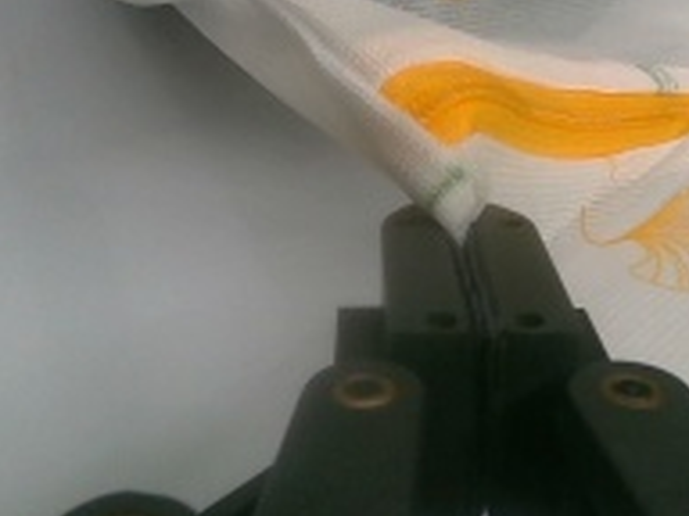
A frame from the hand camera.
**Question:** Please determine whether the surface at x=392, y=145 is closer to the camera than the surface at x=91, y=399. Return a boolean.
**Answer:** true

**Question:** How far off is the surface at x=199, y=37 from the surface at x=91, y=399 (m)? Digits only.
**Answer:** 0.096

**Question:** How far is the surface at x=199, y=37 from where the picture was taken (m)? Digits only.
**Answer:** 0.206

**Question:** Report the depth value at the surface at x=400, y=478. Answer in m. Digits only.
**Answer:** 0.062

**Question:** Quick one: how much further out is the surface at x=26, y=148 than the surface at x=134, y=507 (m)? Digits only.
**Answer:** 0.117

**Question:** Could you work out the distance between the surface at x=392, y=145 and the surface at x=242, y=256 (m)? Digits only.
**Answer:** 0.088

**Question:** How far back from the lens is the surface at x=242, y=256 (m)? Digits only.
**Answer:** 0.204

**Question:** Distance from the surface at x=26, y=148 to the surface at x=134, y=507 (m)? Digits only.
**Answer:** 0.137

